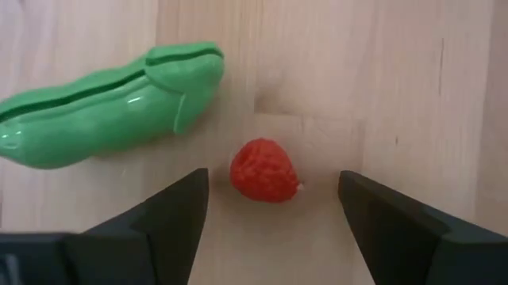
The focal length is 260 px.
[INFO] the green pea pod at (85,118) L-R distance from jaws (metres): 0.070 left
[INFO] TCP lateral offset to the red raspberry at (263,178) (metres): 0.006 left
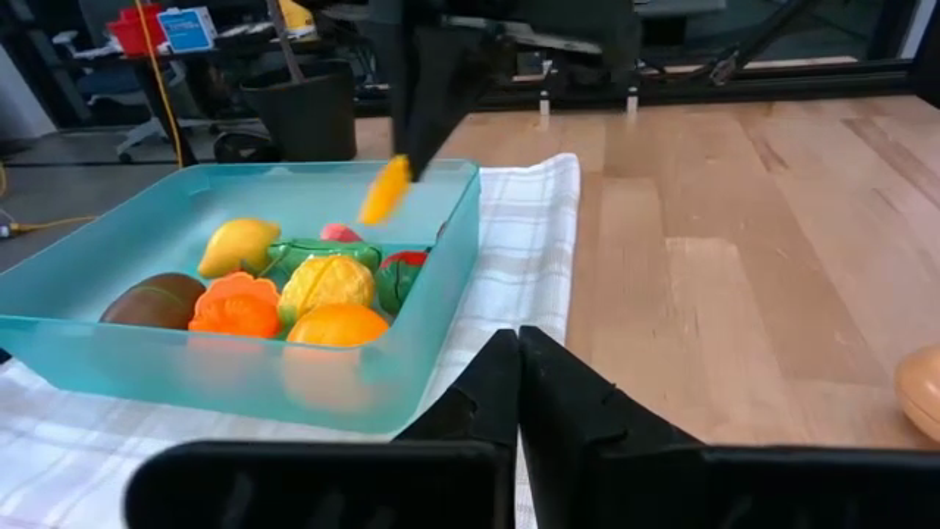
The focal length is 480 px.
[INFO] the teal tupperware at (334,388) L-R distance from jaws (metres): 0.073 left
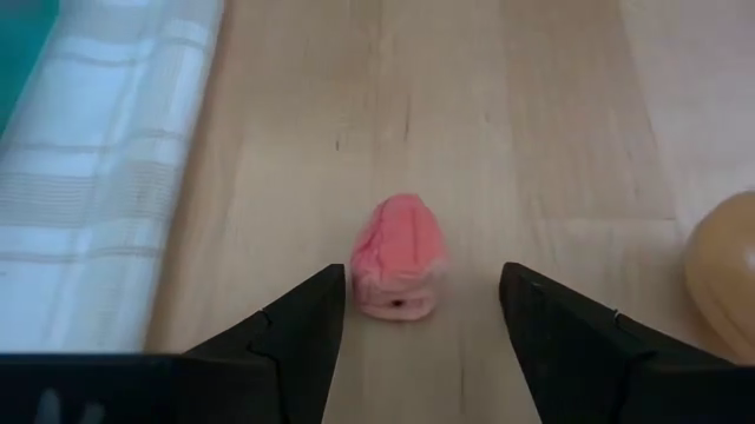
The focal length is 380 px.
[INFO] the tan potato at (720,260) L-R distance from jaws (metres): 0.068 right
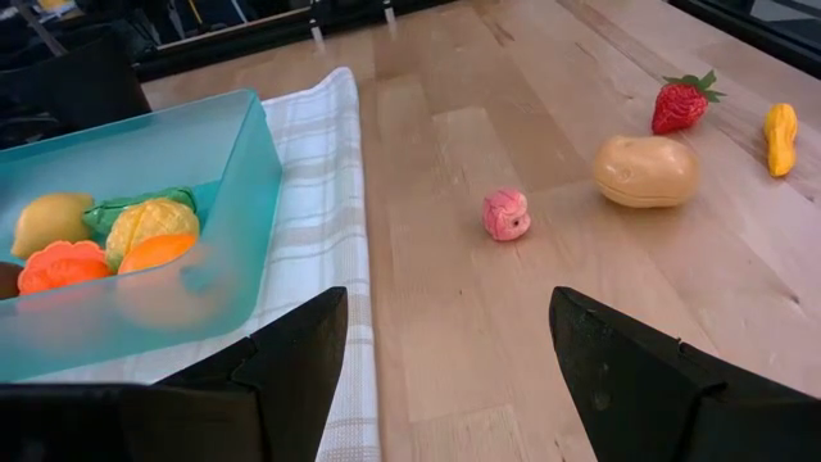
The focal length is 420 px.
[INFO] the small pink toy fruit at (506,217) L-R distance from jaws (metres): 0.042 right
